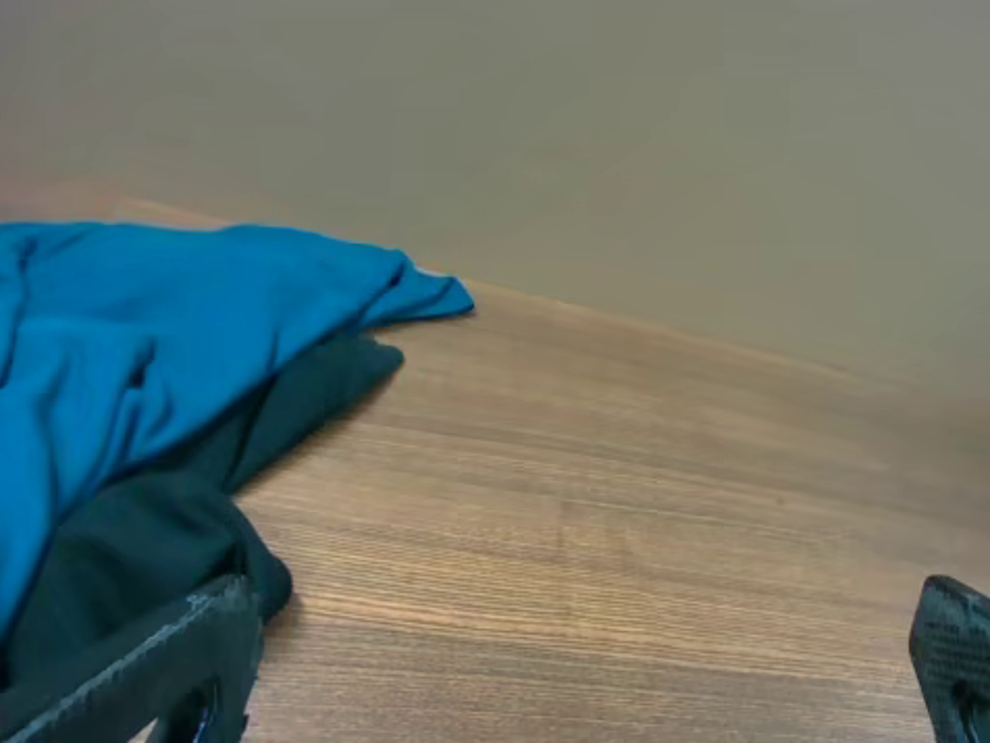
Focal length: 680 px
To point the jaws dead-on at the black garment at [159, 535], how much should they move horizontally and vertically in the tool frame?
Left by 15.9cm, then down by 9.1cm.
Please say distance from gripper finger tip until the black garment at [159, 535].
22.1cm.
